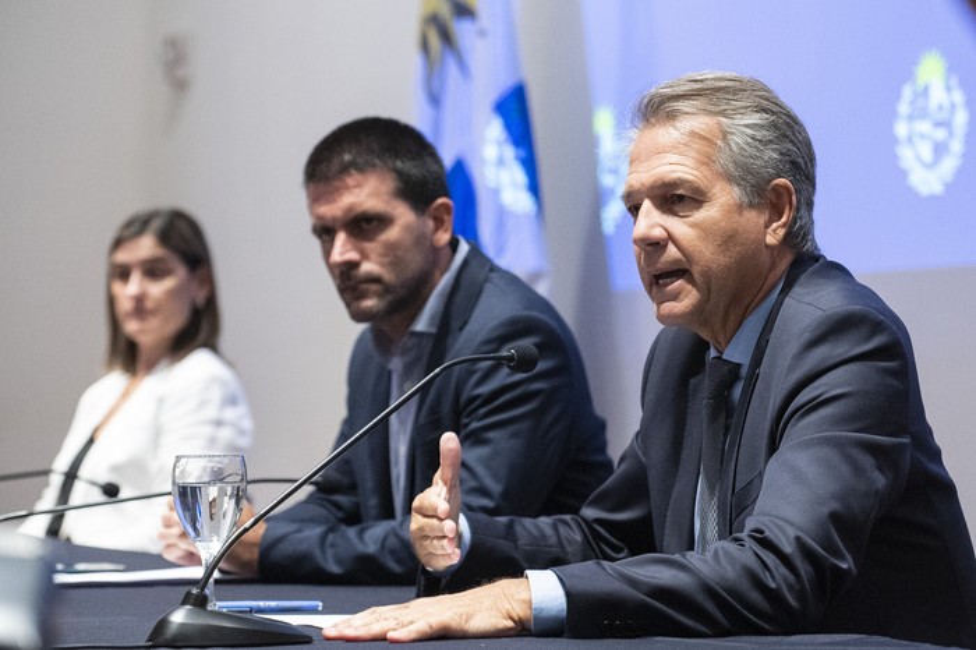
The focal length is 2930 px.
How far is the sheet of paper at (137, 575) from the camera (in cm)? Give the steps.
Edges: (54, 581), (202, 574)
Physical size parallel to the image plane ~ 25.7 cm
Size in the image = sqrt((202 - 54)**2 + (581 - 574)**2) = 148 px
Distance = focal length * physical size / size in the image = 2930 * 25.7 / 148 = 508.8 cm
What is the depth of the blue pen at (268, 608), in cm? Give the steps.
Edges: (214, 607), (323, 607)
Physical size parallel to the image plane ~ 15.3 cm
Size in the image = 323 - 214 = 109 px
Distance = focal length * physical size / size in the image = 2930 * 15.3 / 109 = 411.3 cm
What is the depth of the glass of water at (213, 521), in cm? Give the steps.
Edges: (203, 454), (203, 573)
Physical size parallel to the image plane ~ 15.7 cm
Size in the image = 573 - 454 = 119 px
Distance = focal length * physical size / size in the image = 2930 * 15.7 / 119 = 386.6 cm
